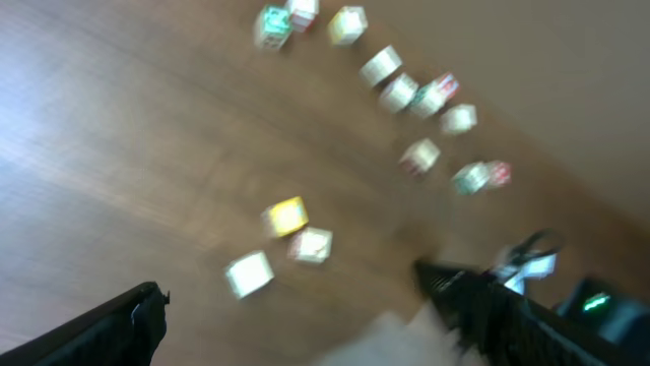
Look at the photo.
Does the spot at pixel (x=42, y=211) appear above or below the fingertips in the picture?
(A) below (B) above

B

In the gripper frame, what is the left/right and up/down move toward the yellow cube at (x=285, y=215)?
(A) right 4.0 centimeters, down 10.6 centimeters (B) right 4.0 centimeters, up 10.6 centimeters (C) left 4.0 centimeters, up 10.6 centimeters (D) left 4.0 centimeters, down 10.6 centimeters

D

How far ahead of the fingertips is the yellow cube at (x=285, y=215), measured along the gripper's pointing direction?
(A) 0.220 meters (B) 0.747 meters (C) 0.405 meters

A

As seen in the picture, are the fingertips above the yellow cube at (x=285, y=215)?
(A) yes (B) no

B

